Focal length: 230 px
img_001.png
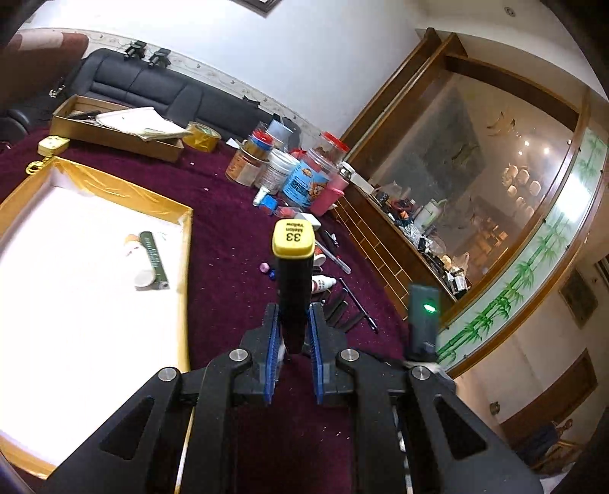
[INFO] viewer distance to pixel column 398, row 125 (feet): 5
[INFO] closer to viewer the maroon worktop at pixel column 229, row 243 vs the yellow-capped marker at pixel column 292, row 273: yellow-capped marker
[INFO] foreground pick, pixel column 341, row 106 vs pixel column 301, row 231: pixel column 301, row 231
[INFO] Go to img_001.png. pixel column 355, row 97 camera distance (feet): 5
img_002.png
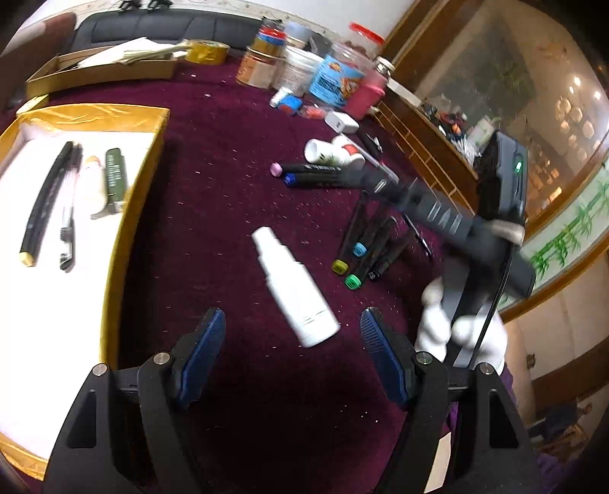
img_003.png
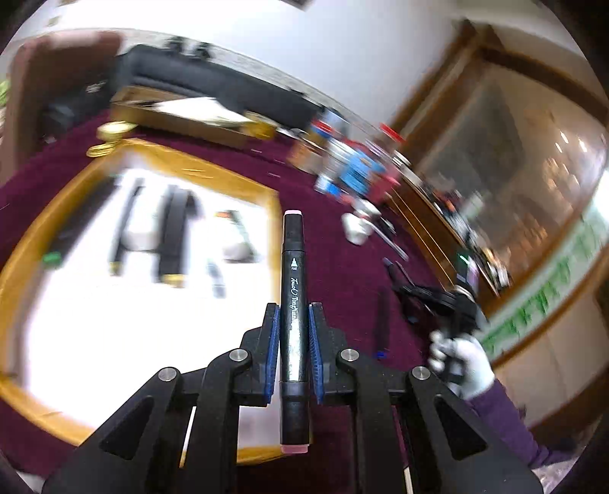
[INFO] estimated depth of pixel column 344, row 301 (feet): 1
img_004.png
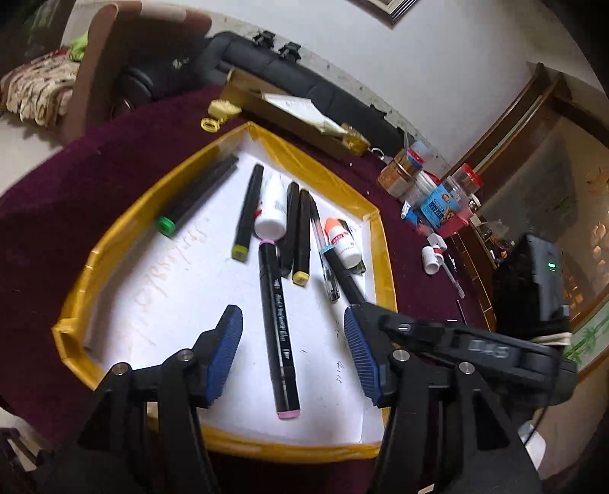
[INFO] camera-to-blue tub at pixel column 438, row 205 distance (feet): 2
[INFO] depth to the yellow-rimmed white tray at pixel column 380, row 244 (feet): 1
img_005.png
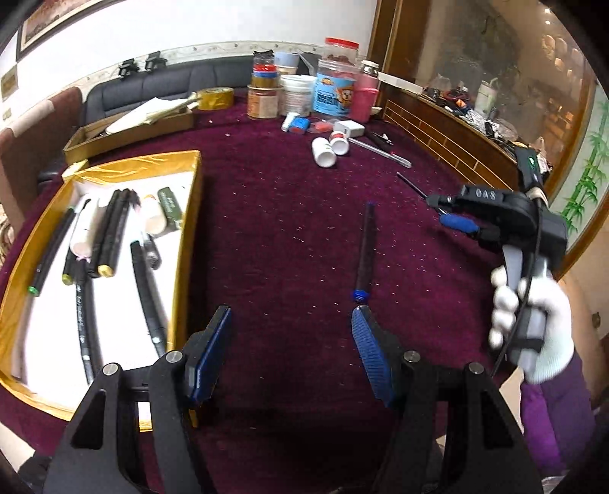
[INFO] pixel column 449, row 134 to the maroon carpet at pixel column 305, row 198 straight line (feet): 3
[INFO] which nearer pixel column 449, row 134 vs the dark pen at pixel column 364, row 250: dark pen at pixel column 364, row 250
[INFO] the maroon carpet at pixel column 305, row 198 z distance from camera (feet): 1
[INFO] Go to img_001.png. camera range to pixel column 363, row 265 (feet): 2
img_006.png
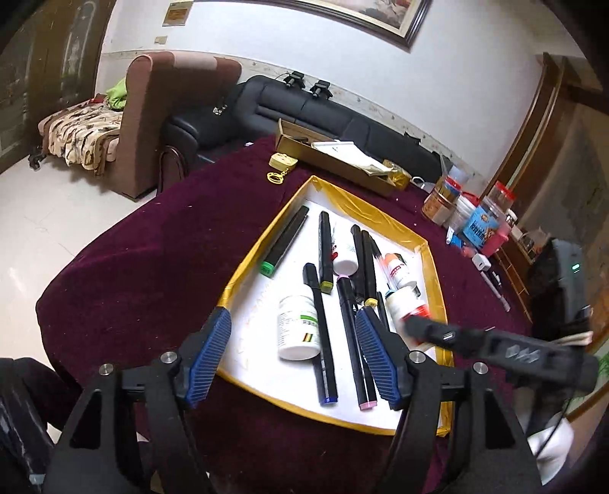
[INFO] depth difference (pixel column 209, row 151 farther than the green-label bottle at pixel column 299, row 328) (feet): 3
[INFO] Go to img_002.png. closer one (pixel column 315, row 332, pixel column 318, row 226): pixel column 315, row 332
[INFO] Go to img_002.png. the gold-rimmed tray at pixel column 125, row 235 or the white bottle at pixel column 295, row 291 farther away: white bottle
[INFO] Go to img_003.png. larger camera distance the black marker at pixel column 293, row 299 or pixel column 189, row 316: pixel column 189, row 316
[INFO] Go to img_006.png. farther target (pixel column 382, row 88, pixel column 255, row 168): pixel column 382, row 88
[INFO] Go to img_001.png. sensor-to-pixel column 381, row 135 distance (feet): 5
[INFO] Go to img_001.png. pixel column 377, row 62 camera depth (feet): 5
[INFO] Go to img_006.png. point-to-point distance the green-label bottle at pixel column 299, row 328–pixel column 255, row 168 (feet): 1
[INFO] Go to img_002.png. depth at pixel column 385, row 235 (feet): 1
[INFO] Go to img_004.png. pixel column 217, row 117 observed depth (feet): 1
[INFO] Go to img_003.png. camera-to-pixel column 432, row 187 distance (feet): 4
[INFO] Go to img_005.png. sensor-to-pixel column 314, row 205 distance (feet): 1
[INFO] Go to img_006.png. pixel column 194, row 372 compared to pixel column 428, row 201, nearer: pixel column 194, row 372
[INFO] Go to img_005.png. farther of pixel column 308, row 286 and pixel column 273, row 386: pixel column 308, row 286
